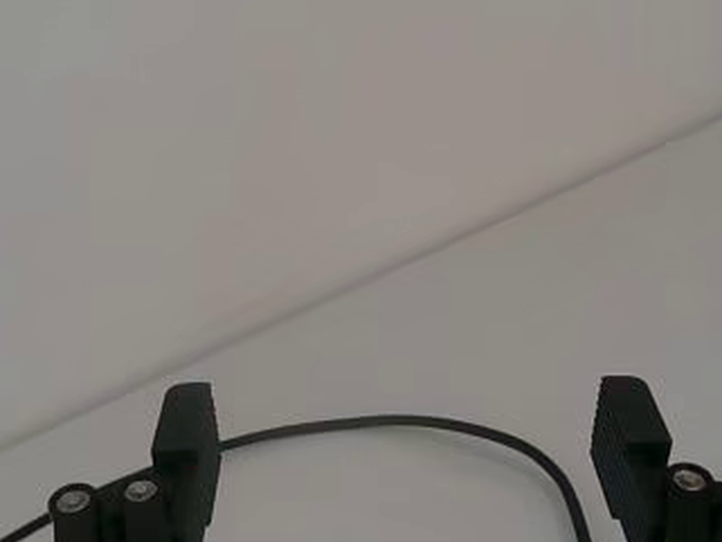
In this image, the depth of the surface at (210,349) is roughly 52 centimeters.
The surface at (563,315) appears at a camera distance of 47 centimeters.
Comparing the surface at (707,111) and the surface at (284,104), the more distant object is the surface at (707,111).
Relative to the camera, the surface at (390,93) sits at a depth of 53 centimeters.
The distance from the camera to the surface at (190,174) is 48 centimeters.
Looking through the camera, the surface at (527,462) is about 38 centimeters away.
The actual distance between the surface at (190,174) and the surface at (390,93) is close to 13 centimeters.
